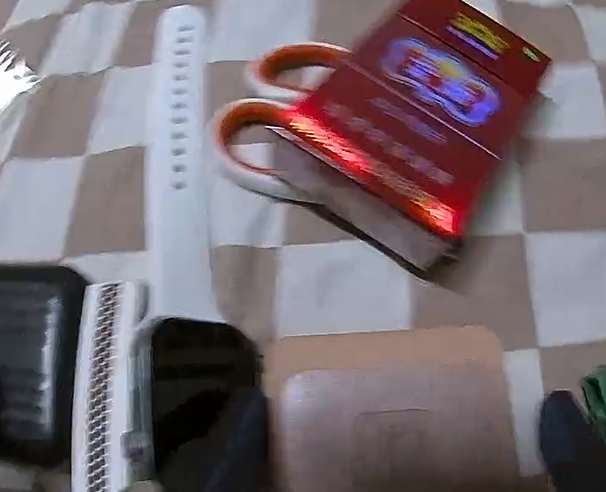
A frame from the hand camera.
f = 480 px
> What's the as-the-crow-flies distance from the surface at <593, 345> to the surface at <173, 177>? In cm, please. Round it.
13 cm.
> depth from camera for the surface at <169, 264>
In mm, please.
132 mm.
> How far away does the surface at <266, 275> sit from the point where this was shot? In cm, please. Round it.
13 cm.
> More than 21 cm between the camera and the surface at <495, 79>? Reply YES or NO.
NO.
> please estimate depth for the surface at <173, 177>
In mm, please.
142 mm.
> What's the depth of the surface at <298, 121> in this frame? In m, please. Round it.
0.12 m.
